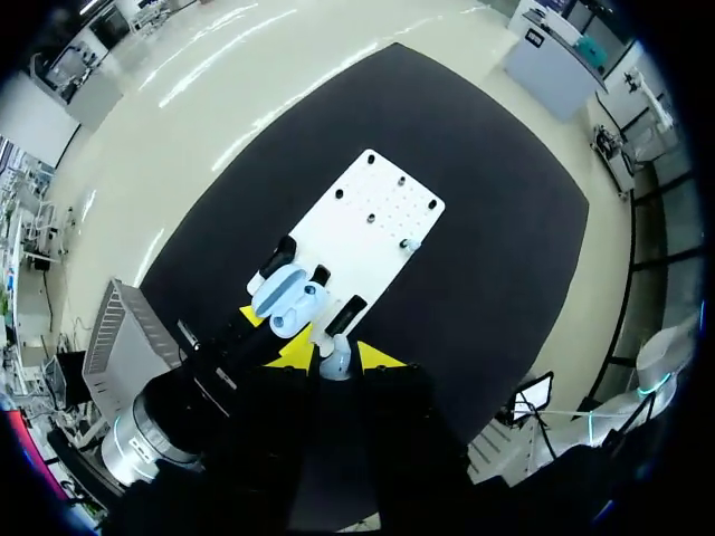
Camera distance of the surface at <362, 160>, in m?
Roughly 0.359 m

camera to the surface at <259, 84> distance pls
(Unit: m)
Roughly 0.408 m

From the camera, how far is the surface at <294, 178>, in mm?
Roughly 360 mm

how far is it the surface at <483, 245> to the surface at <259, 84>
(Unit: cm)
Roughly 57.2 cm

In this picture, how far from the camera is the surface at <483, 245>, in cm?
Roughly 33.5 cm

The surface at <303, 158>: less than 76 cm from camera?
Yes

